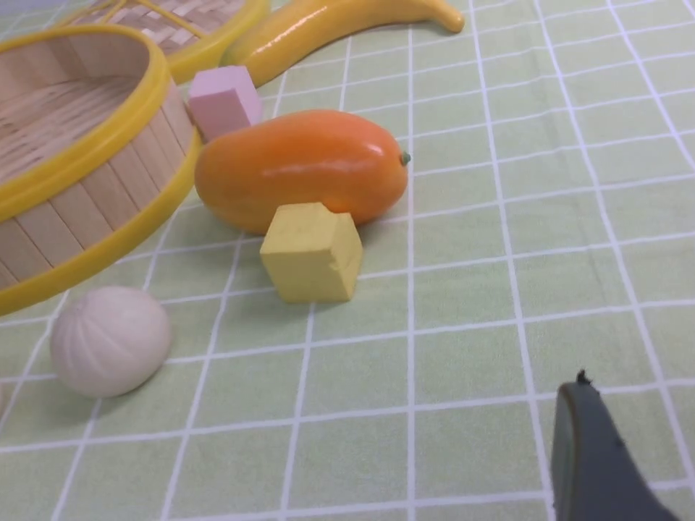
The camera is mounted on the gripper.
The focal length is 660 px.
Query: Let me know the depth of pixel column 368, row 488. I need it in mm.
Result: 243mm
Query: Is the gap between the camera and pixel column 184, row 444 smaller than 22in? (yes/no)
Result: yes
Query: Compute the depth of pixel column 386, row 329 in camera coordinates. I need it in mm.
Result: 296mm
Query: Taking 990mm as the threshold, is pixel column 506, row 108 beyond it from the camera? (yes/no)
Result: no
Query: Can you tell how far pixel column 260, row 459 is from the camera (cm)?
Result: 26.5cm
